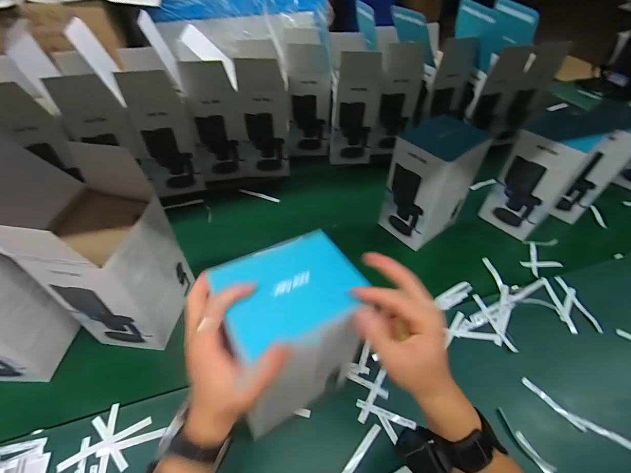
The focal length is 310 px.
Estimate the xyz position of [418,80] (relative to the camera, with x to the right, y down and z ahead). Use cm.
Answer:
(26.3, -39.7, 80.2)

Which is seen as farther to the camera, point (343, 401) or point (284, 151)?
point (284, 151)

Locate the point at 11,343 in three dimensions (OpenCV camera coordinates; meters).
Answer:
(-0.425, 0.150, 0.438)

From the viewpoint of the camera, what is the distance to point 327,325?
320mm

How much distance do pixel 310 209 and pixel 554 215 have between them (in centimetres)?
59.8

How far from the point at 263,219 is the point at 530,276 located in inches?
23.53

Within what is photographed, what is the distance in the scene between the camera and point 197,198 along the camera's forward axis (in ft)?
2.596

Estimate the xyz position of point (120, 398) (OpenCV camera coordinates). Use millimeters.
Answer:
(-422, 350, 676)

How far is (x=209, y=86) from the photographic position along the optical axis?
682 millimetres

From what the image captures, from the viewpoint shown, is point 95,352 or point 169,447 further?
point 95,352

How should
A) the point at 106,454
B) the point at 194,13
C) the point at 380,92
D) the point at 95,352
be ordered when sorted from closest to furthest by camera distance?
the point at 106,454
the point at 95,352
the point at 380,92
the point at 194,13

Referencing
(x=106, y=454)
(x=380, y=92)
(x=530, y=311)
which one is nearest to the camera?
(x=106, y=454)

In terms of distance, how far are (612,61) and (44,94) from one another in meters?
1.884

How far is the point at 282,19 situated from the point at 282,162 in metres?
0.832

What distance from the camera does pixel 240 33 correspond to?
4.255 feet

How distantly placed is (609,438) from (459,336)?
0.226 meters

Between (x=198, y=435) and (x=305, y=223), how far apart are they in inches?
20.61

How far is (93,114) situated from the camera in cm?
65.1

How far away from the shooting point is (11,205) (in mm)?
416

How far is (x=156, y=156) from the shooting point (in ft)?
2.371

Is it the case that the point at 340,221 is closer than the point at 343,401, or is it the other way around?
the point at 343,401

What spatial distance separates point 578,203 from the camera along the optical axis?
73.4 centimetres

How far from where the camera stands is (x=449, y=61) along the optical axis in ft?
2.788
